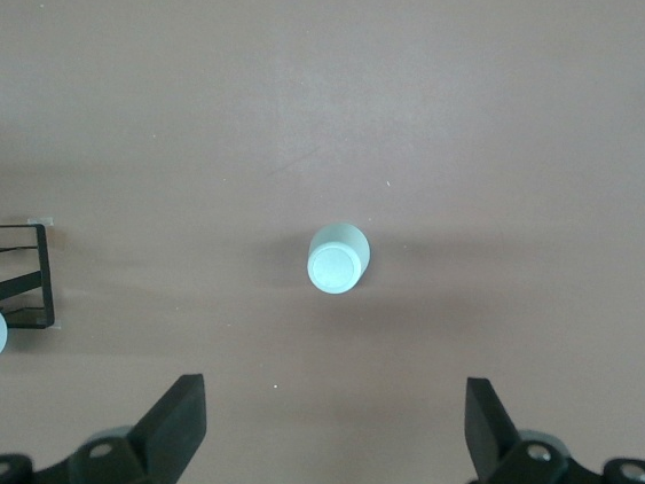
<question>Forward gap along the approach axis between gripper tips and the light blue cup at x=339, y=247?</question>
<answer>~301 mm</answer>
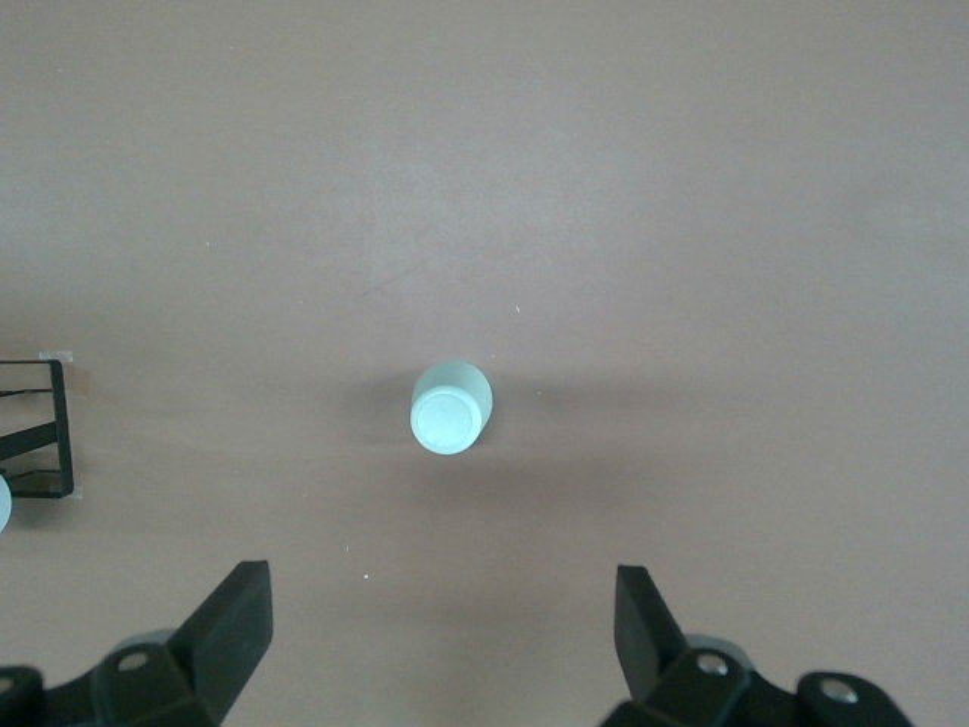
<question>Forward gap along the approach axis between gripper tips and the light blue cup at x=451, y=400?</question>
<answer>~297 mm</answer>
